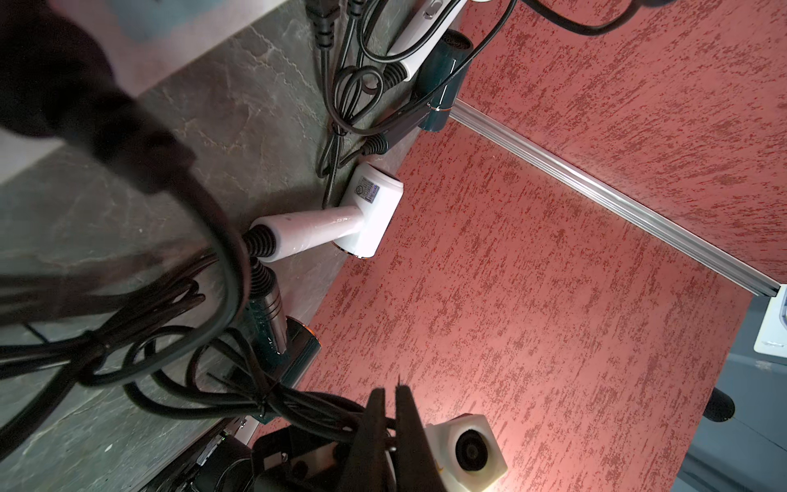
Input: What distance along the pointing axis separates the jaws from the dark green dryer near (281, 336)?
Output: 171 millimetres.
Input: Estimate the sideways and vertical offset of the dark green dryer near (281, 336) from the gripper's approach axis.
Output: Left 123 millimetres, then down 139 millimetres.
